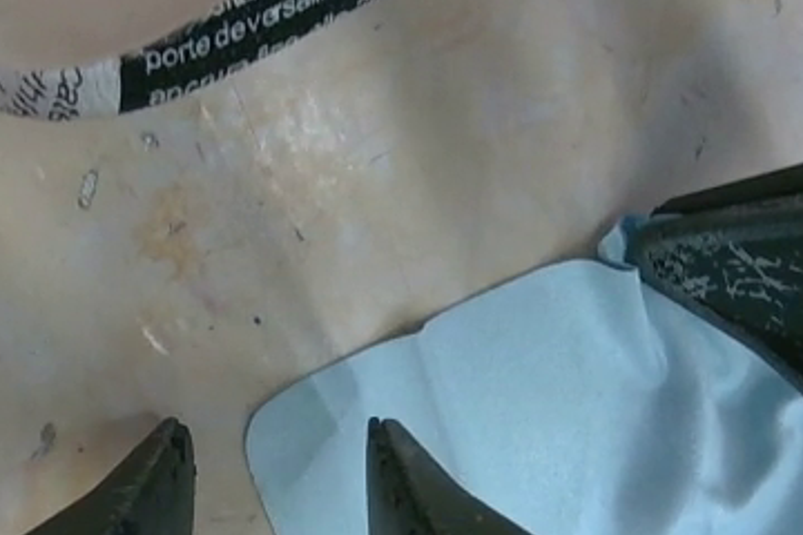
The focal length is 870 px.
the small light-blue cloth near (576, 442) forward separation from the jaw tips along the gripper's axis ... 16 millimetres
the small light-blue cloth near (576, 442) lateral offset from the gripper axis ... 61 millimetres right
